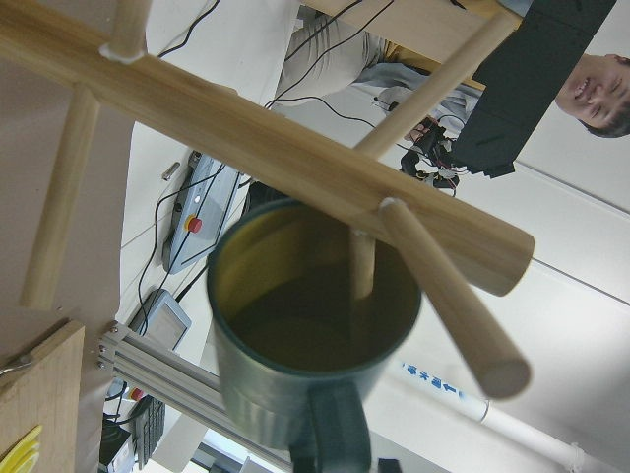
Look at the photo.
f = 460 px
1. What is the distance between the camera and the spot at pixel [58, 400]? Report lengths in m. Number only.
0.503
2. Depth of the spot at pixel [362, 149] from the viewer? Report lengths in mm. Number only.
159
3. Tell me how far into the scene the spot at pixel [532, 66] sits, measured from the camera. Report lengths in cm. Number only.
82.4
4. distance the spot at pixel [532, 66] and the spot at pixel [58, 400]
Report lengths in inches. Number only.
35.1
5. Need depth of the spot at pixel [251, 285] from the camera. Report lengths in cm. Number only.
20.0
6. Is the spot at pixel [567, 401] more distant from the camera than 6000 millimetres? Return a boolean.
False
